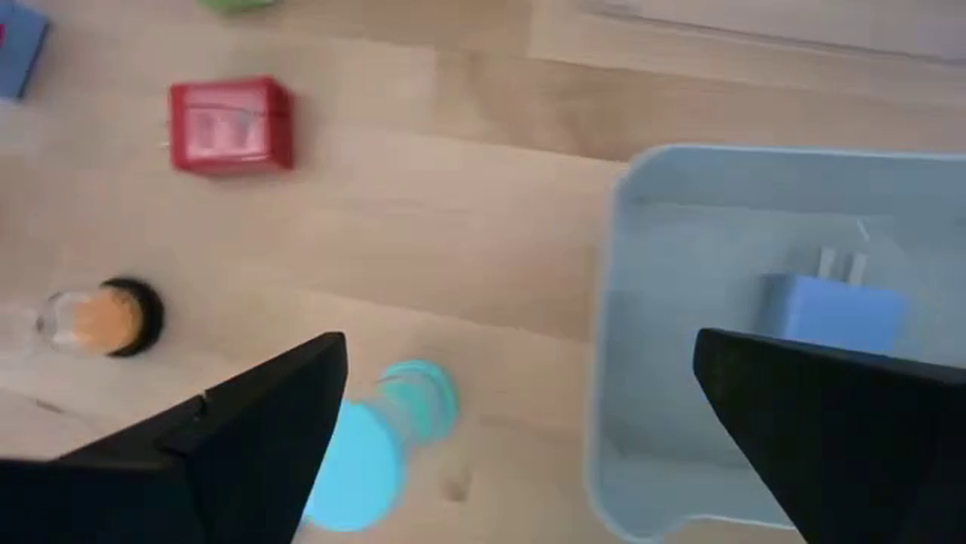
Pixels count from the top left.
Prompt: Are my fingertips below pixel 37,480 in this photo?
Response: No

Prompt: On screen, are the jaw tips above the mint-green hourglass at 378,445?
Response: Yes

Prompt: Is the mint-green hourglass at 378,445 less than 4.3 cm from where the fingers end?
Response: No

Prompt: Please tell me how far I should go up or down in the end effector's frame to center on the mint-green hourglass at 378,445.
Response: Down 0.05 m

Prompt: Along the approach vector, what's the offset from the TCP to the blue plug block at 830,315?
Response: 0.09 m

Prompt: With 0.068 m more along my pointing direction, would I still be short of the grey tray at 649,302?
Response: Yes

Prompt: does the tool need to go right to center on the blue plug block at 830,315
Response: Yes

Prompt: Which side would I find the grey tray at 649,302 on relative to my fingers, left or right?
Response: Right

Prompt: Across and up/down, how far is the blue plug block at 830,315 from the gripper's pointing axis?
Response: Right 0.14 m, down 0.03 m

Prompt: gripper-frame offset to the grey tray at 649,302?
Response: Right 0.07 m, down 0.04 m, forward 0.13 m

